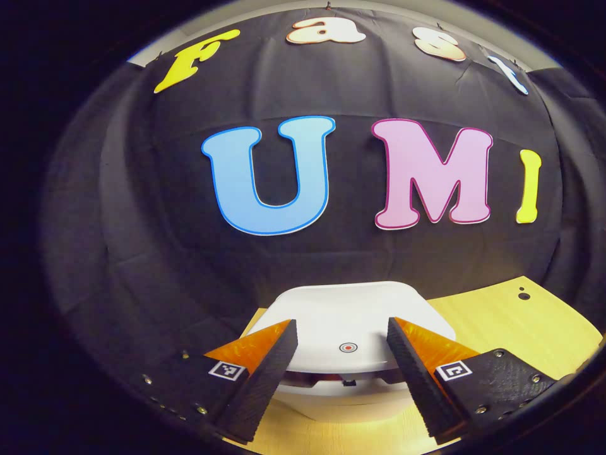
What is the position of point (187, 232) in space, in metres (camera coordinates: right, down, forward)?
(-0.359, 0.015, 0.552)

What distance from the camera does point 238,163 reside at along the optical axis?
1.495ft

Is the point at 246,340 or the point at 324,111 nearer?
the point at 246,340

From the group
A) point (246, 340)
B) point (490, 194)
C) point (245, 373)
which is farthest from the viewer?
point (490, 194)

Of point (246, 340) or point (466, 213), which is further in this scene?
point (466, 213)

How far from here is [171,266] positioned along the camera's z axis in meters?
0.603

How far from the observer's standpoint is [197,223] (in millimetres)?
533

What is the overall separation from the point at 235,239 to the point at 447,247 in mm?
596

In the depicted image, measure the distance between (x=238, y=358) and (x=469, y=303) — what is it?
2.441 ft

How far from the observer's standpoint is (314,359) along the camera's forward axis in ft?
0.453

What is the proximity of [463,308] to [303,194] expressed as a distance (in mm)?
653

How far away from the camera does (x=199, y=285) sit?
2.042 ft

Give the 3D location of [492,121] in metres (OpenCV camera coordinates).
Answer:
(0.514, -0.370, 0.302)

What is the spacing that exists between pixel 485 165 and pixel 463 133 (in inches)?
4.80

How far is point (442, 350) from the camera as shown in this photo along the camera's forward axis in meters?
0.072

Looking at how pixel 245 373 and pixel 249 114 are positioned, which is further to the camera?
pixel 249 114

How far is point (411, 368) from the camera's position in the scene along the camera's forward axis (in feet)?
0.230

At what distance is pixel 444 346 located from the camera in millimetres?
75

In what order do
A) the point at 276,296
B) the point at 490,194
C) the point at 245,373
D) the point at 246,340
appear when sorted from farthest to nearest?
the point at 276,296
the point at 490,194
the point at 246,340
the point at 245,373

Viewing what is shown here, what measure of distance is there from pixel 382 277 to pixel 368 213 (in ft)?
0.727

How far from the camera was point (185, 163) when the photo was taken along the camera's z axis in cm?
47.6

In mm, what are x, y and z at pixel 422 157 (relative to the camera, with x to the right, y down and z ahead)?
(277, -197, 396)

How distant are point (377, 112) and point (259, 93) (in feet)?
0.978
